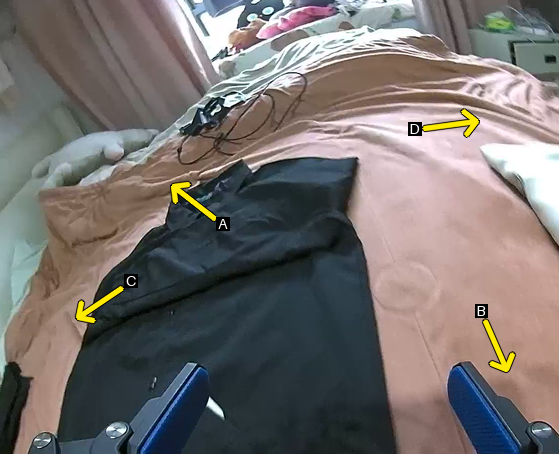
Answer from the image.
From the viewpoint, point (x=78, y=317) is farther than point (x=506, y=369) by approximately sixteen inches.
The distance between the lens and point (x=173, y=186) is twenty-nine inches.
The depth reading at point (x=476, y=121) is fourteen inches.
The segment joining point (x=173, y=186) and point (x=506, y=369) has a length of thirty inches.
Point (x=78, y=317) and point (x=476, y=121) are thirty-three inches apart.
